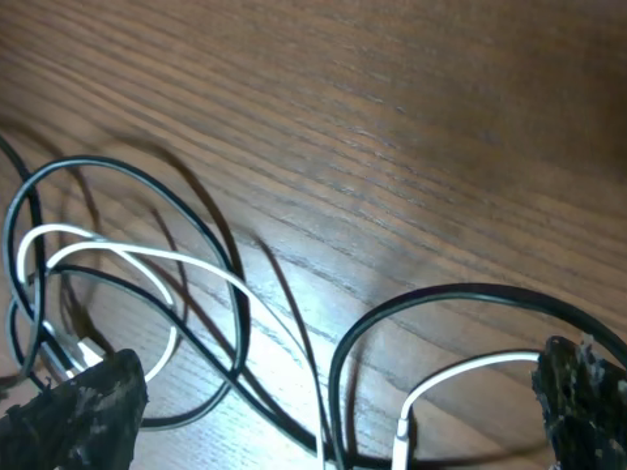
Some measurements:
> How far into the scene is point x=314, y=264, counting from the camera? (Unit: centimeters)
Approx. 18.9 centimetres
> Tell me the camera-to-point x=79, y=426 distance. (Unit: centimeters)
Approx. 7.9 centimetres
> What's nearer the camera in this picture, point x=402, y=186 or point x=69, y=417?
Point x=69, y=417
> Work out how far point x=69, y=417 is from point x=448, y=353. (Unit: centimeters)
Approx. 14.4 centimetres
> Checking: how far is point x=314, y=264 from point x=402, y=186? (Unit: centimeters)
Approx. 5.2 centimetres
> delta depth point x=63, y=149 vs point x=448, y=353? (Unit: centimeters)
Approx. 4.1 centimetres
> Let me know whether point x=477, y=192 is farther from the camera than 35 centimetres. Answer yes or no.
No
